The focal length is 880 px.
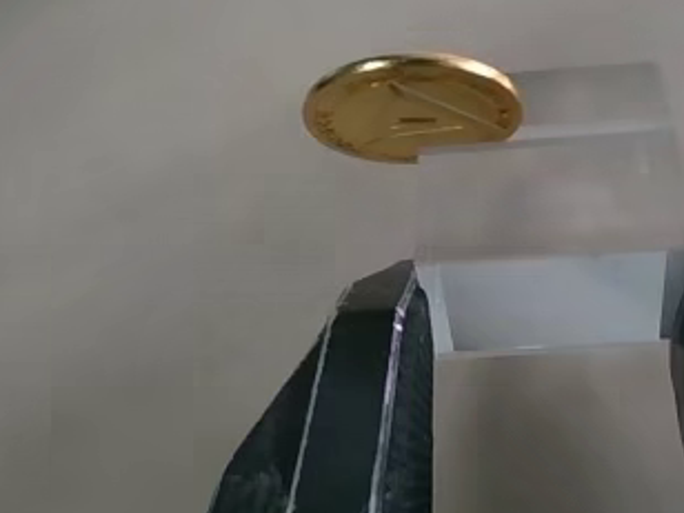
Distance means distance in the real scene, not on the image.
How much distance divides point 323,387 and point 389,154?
0.044 m

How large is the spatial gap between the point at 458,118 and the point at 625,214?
0.023 m

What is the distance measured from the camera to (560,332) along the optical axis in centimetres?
9.9

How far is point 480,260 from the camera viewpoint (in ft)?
0.317

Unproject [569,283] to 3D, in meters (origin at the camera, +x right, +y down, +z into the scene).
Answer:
(0.025, 0.003, 0.096)

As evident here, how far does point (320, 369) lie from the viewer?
2.95 inches

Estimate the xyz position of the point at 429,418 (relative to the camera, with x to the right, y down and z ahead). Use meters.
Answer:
(0.009, 0.016, 0.088)

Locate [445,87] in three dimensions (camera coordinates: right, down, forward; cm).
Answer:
(1.2, -1.9, 10.0)

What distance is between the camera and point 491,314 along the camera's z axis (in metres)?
0.100

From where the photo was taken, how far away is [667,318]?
95mm

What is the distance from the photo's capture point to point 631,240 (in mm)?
93

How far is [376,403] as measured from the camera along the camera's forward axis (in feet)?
0.232

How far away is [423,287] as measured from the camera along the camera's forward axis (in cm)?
9.7

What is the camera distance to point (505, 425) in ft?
0.332
